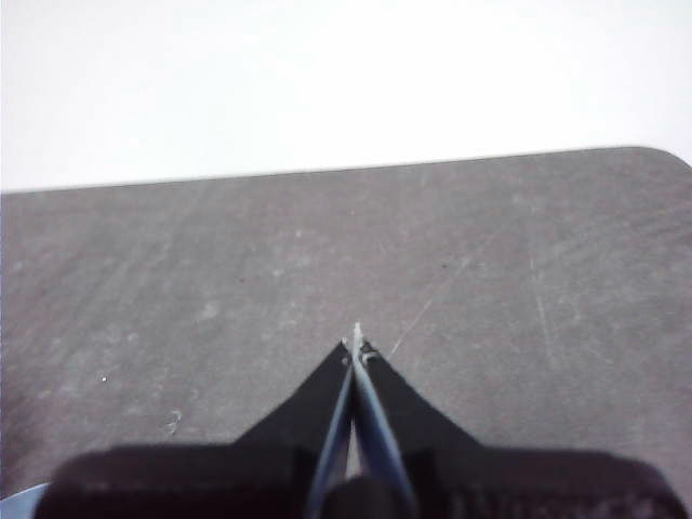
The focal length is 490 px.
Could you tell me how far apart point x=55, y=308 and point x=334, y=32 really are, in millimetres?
I'd say 488 mm.

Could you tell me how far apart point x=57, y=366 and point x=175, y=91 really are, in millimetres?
I'd say 431 mm.

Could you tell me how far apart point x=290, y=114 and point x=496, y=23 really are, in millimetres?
I'd say 315 mm.

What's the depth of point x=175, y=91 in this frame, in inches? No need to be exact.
I'd estimate 28 in.

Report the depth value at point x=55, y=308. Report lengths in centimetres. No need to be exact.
52 cm.

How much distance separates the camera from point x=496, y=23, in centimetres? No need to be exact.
About 67 cm.

